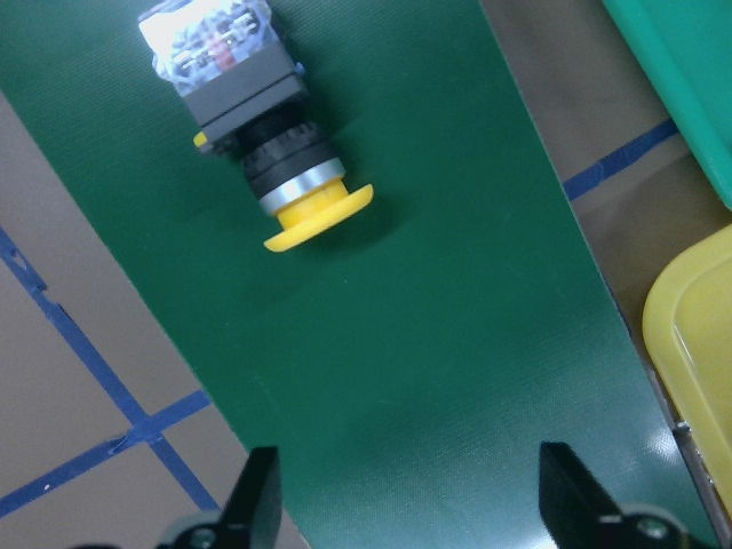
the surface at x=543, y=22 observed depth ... 23.3 centimeters
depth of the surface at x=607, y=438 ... 20.6 centimeters
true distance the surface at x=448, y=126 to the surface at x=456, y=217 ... 3.1 centimeters
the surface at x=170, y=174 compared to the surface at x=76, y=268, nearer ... the surface at x=170, y=174
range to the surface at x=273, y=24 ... 15.7 centimeters
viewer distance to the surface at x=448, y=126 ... 17.5 centimeters
